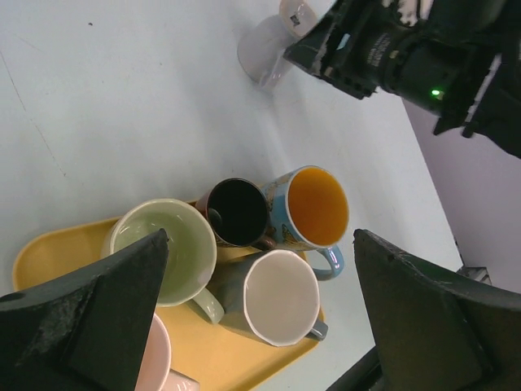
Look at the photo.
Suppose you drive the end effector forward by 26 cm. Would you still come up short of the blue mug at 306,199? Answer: no
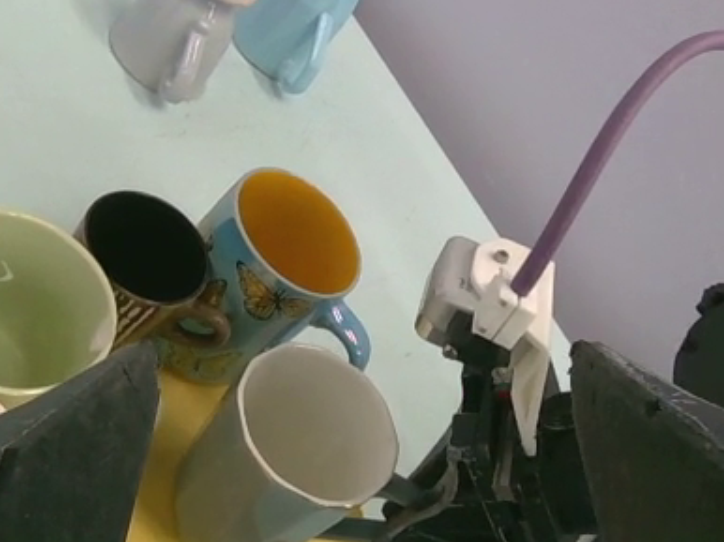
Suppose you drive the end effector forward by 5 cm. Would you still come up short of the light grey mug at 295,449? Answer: yes
